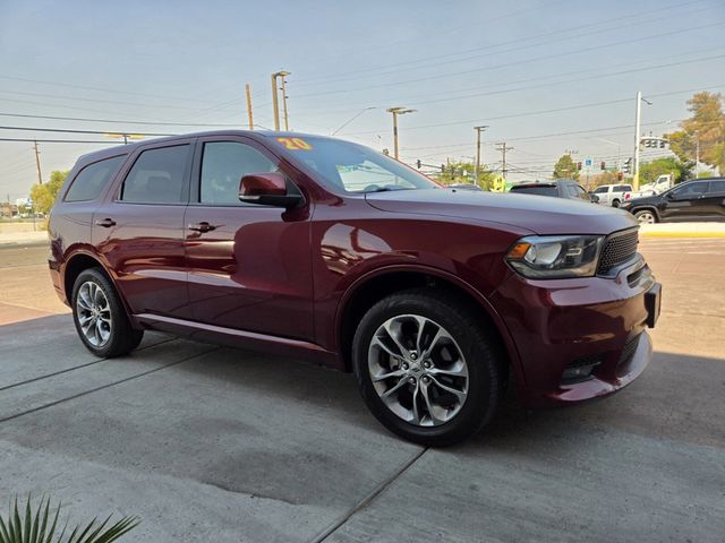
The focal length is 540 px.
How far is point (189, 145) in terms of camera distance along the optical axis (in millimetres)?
3932

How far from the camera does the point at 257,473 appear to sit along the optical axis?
2605 mm

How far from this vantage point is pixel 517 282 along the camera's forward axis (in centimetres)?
247

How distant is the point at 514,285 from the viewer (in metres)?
2.47

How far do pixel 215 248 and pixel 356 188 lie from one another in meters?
1.02

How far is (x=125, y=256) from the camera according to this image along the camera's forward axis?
4.16m

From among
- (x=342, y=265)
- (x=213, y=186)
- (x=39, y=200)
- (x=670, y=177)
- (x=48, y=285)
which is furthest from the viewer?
(x=39, y=200)

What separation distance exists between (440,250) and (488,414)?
0.83 metres

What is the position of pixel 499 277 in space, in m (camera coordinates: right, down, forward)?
(0.63, 0.03, 2.51)

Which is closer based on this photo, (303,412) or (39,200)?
(303,412)

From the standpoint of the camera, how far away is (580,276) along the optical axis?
8.23ft

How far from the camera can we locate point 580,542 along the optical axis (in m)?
2.04

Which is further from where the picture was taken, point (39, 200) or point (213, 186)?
point (39, 200)

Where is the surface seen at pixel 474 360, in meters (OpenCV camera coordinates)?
(0.53, 0.43, 2.60)

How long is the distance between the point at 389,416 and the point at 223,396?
1.29 metres

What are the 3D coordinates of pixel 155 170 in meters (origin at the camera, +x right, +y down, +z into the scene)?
(-1.59, -0.78, 4.17)

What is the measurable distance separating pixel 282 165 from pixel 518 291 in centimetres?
164

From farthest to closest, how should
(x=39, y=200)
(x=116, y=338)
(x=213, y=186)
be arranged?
1. (x=39, y=200)
2. (x=116, y=338)
3. (x=213, y=186)

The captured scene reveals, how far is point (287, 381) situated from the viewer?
3.89 meters

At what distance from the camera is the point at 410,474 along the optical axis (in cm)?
257

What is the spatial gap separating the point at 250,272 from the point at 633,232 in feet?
7.37

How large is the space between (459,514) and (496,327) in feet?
2.81

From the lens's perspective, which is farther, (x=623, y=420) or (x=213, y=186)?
(x=213, y=186)
